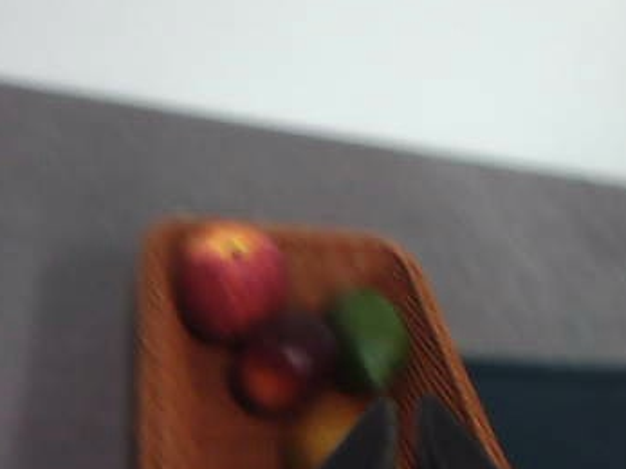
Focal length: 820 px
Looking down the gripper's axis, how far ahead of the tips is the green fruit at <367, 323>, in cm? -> around 36.7 cm
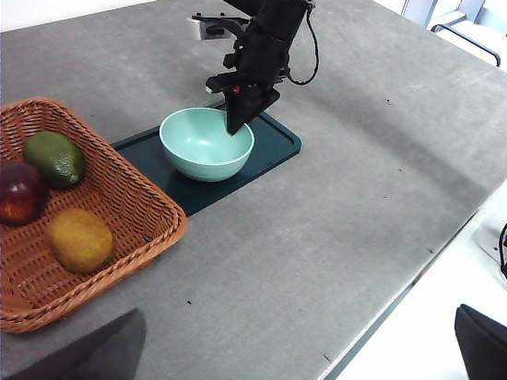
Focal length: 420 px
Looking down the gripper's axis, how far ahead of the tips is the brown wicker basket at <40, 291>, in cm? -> around 26.7 cm
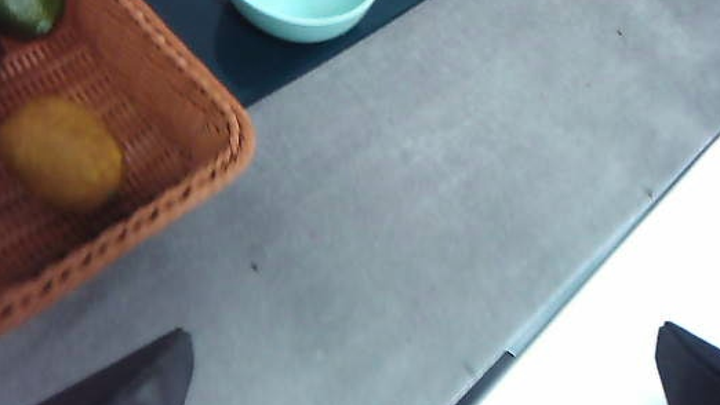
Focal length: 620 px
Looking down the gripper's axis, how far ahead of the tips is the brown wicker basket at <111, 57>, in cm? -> around 31.3 cm
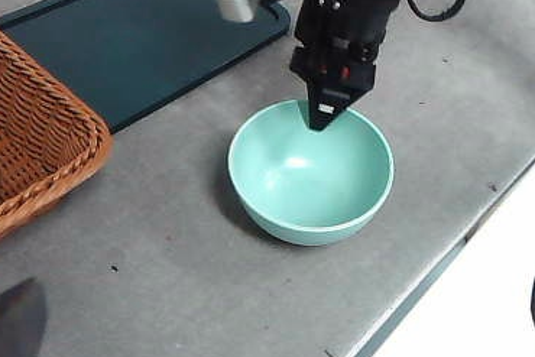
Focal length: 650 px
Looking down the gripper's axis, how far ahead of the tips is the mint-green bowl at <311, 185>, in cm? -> around 37.6 cm
